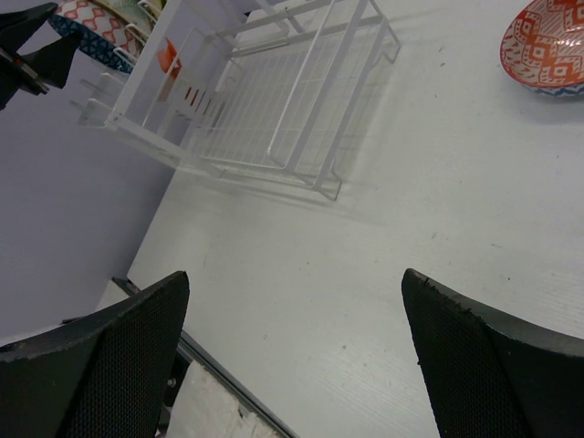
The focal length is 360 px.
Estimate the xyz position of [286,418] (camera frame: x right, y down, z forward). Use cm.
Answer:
(-1.6, 23.1, 42.5)

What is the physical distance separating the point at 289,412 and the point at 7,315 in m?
0.63

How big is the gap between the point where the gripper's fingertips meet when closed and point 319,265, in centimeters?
32.6

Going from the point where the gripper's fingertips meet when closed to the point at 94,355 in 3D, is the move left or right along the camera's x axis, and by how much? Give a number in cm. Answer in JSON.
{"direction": "left", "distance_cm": 4.4}

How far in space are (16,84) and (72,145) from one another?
0.29 metres

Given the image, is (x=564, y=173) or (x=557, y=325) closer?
(x=557, y=325)

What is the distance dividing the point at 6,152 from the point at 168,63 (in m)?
0.34

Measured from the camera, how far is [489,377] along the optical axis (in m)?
0.08

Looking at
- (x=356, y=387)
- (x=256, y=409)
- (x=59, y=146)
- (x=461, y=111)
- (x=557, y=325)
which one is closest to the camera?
(x=557, y=325)

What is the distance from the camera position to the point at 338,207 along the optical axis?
48.6 centimetres

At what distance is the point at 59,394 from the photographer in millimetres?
67

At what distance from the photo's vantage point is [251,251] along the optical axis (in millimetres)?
567

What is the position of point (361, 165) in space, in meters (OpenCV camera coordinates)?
(0.084, -0.080, 0.485)

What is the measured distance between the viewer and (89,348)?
0.08 metres

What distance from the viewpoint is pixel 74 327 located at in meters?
0.09

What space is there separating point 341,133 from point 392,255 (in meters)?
0.17

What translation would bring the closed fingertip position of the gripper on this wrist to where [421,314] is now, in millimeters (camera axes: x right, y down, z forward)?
(44, 13, -25)

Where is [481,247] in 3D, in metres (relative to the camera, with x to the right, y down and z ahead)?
(0.181, 0.023, 0.354)

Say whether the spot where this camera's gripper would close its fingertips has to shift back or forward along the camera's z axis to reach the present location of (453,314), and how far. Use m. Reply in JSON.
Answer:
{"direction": "back", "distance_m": 0.050}

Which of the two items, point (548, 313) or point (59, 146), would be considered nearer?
point (548, 313)

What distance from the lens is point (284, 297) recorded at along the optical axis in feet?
1.61

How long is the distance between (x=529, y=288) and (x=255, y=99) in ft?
1.89

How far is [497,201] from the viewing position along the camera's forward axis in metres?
0.36

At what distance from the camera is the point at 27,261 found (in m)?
0.70

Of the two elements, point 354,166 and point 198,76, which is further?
point 198,76

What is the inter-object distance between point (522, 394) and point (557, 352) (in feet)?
0.05

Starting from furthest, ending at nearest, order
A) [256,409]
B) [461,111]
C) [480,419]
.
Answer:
[256,409] > [461,111] > [480,419]
